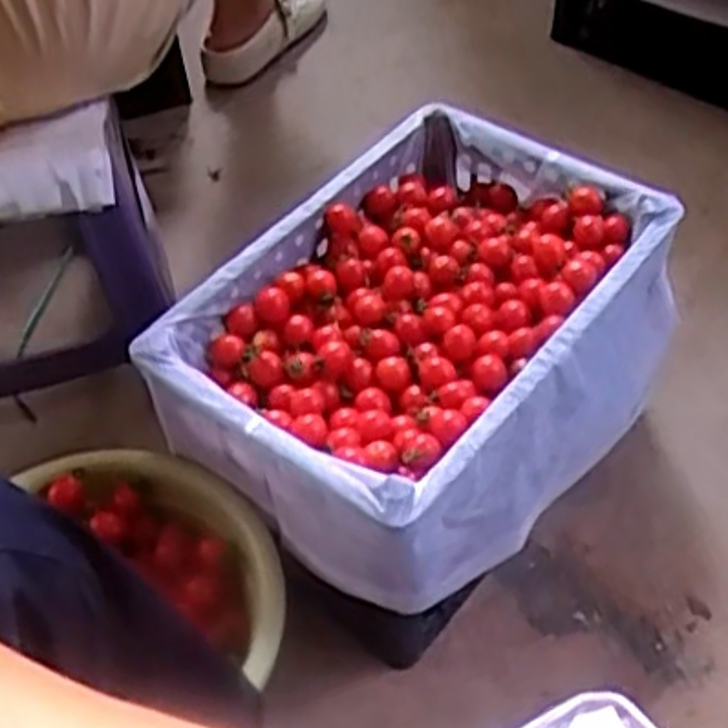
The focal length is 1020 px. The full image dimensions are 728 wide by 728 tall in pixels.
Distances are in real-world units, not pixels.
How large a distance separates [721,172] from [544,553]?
1.596 ft

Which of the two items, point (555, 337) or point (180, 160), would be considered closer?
point (555, 337)

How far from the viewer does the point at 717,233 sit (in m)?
0.990

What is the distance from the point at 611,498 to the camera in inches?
32.48

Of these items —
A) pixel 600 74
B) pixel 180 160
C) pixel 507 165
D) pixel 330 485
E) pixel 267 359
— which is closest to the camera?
pixel 330 485

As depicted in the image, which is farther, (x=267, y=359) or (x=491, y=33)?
(x=491, y=33)

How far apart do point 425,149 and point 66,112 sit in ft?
0.910

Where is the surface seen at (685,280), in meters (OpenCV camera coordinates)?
(0.299, -0.078, 0.949)

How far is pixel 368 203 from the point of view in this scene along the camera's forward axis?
2.629ft

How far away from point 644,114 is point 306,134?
36.2 cm

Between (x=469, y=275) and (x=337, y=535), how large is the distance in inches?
8.59

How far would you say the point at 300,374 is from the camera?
0.703 m

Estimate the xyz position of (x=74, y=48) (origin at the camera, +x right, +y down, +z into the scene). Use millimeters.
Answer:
(-193, -210, 669)

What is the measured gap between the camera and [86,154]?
0.697 meters

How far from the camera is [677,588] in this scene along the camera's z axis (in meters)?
0.785

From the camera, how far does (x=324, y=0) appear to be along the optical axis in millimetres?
1149

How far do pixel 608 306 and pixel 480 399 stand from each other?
4.51 inches

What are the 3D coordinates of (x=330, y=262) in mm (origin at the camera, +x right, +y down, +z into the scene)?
(-26, -77, 769)

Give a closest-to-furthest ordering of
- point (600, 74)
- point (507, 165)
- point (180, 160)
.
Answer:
point (507, 165) → point (180, 160) → point (600, 74)

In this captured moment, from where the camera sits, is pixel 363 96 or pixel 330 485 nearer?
pixel 330 485

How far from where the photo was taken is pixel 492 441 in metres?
0.643

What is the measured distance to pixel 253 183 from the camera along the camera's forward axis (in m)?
1.083

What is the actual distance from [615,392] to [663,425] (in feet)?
0.528
